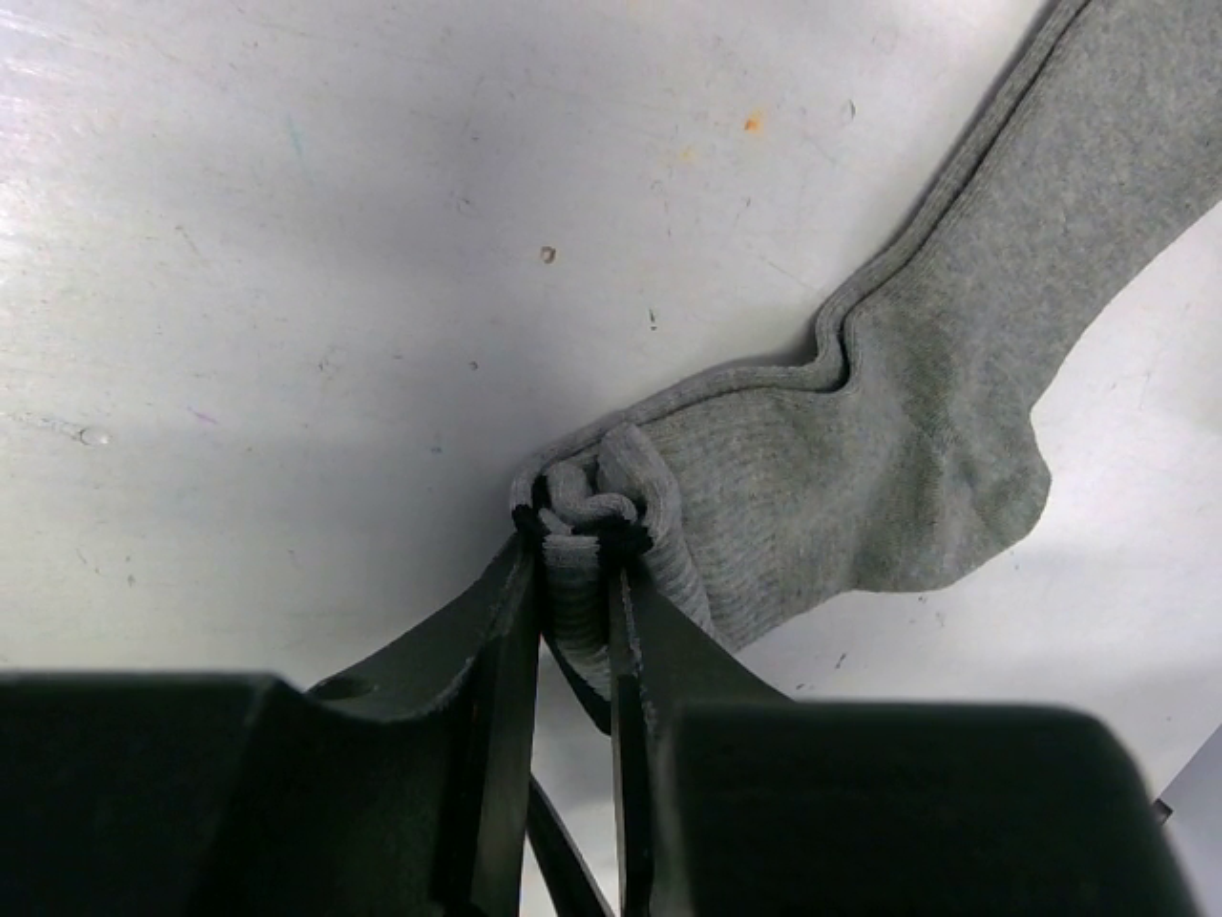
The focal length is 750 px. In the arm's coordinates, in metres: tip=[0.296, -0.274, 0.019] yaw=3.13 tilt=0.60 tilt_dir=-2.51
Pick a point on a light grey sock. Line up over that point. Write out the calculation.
Light grey sock: pixel (881, 467)
Where the gripper would land: (578, 552)
Gap right in the picture ≈ 0.085 m
Gap up in the picture ≈ -0.005 m (measured in the arm's xy plane; from this camera angle, the point appears above the landing spot)
Picture right, in the arm's axes = (cos(yaw), sin(yaw)) = (cos(3.13), sin(3.13)) = (-1.000, 0.012)
Picture up, in the arm's axes = (-sin(yaw), cos(yaw)) = (-0.012, -1.000)
Move = gap right × picture right + gap up × picture up = 0.085 × (-1.000, 0.012) + (-0.005) × (-0.012, -1.000) = (-0.085, 0.006) m
Target = tip + move = (0.296, -0.274) + (-0.085, 0.006) = (0.211, -0.268) m
Distance to move = √((-0.085)² + 0.006²) = 0.085 m
Lined up already (within 0.02 m)? 0.085 ≥ 0.02, so no
